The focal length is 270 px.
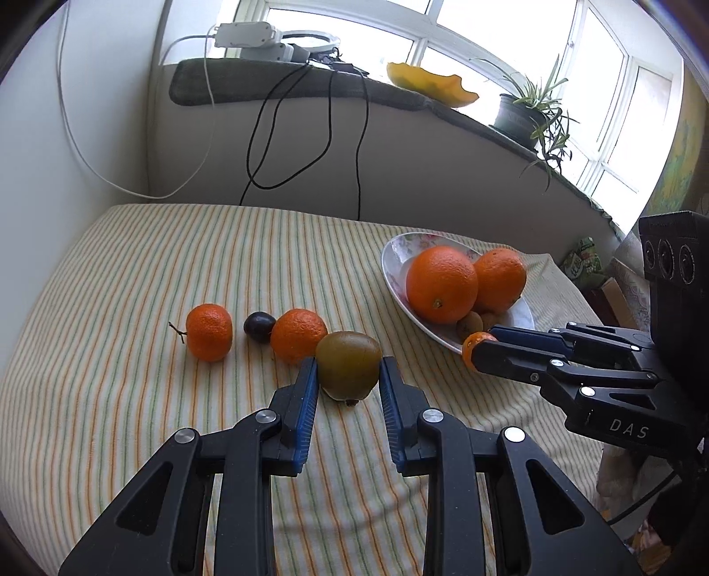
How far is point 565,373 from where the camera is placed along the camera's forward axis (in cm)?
8.6

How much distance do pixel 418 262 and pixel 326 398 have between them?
0.128m

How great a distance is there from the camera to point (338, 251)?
0.947ft

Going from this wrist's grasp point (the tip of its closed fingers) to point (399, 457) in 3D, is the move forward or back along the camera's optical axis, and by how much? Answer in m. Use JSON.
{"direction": "back", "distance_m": 0.064}

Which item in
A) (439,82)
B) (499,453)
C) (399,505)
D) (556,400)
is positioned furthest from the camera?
(439,82)

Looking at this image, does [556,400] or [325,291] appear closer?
[556,400]

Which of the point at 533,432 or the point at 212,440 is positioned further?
the point at 533,432

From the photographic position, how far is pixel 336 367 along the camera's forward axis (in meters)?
0.109

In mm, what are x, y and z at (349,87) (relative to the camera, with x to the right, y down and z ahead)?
(1, -319, 328)

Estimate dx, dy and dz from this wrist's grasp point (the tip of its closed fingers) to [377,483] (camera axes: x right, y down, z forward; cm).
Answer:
(1.7, 7.5, 0.0)

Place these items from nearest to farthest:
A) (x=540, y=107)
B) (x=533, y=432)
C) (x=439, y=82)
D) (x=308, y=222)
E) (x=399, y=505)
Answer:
(x=399, y=505), (x=533, y=432), (x=308, y=222), (x=439, y=82), (x=540, y=107)

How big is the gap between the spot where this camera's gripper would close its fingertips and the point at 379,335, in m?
0.093

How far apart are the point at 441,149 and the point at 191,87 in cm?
44.1

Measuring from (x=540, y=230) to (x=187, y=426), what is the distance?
84.5cm

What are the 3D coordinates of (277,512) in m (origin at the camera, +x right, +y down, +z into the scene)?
(-0.038, 0.114, 0.105)

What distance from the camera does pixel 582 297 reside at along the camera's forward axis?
1.270 feet

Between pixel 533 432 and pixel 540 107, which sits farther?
pixel 540 107

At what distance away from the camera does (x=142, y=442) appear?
10.6 centimetres

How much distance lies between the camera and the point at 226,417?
137 millimetres

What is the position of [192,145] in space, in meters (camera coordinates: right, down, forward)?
(-0.253, -0.241, 0.339)

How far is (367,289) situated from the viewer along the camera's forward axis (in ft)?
0.843

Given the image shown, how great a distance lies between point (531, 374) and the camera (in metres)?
0.104

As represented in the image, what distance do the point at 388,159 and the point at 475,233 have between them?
0.966ft

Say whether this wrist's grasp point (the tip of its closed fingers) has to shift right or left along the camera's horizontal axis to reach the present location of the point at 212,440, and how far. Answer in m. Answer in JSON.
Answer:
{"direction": "left", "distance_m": 0.043}

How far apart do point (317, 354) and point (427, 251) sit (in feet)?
0.474

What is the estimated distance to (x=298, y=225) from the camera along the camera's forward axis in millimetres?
302

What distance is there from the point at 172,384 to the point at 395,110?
0.466 m
